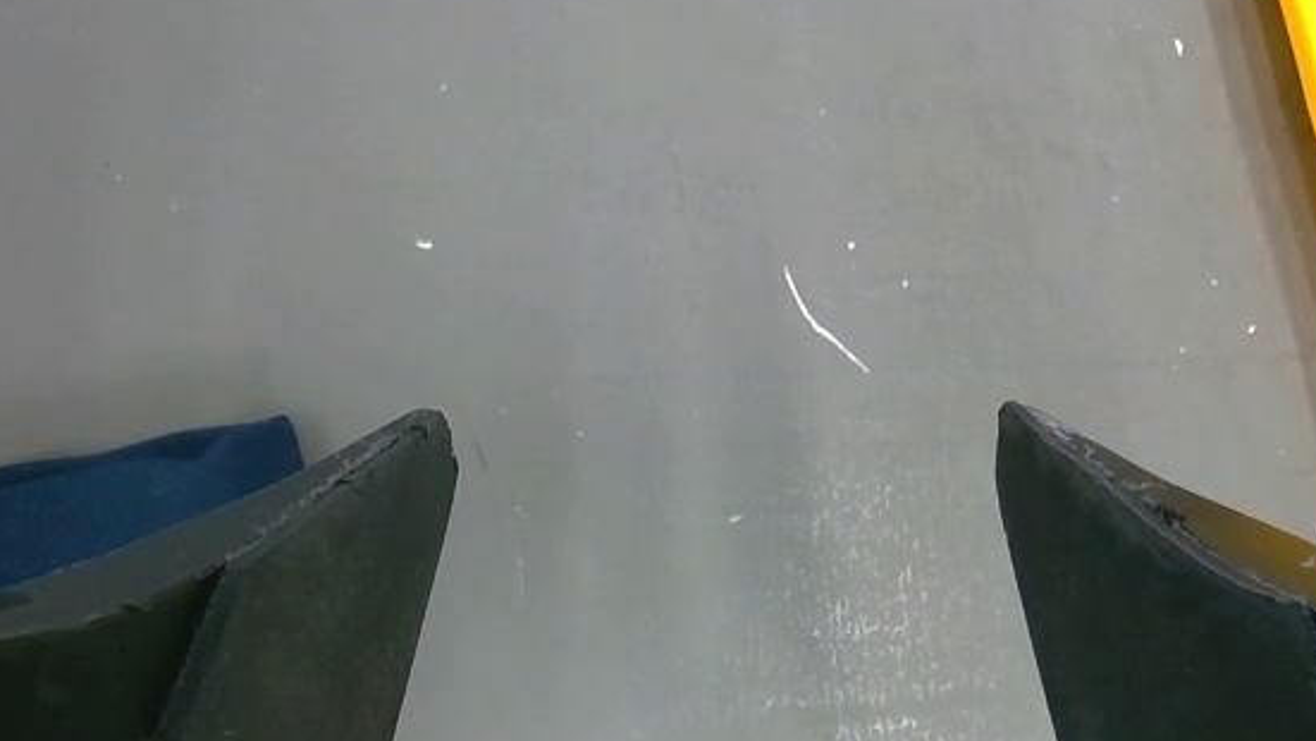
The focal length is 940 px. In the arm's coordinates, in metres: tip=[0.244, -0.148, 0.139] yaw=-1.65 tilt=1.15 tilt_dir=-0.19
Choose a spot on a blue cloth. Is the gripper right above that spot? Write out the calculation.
Blue cloth: pixel (25, 522)
Spot straight below the gripper: (621, 487)
Gap right in the picture ≈ -0.140 m
Gap up in the picture ≈ -0.013 m
Picture right, in the arm's axes = (cos(yaw), sin(yaw)) = (cos(-1.65), sin(-1.65)) = (-0.079, -0.997)
Picture up, in the arm's axes = (-sin(yaw), cos(yaw)) = (0.997, -0.079)
Move = gap right × picture right + gap up × picture up = -0.140 × (-0.079, -0.997) + (-0.013) × (0.997, -0.079) = (-0.002, 0.141) m
Target = tip + move = (0.244, -0.148) + (-0.002, 0.141) = (0.242, -0.007) m
Distance to move = √((-0.002)² + 0.141²) = 0.141 m
Lined up (within 0.02 m)? 0.141 ≥ 0.02, so no
